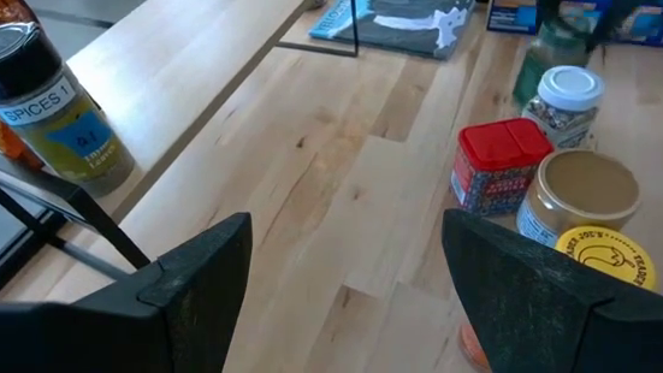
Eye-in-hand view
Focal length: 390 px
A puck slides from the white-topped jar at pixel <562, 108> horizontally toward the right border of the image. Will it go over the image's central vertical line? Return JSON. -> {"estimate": "no"}
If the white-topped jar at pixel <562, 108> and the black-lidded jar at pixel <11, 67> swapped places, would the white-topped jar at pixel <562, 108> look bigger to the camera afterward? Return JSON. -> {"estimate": "yes"}
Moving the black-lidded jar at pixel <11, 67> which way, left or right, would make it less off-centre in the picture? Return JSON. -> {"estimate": "right"}
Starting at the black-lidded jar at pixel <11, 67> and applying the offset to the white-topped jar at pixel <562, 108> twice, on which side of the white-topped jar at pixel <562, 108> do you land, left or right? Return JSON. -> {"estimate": "right"}
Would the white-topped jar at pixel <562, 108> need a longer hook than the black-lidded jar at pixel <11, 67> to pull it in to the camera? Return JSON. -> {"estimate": "yes"}
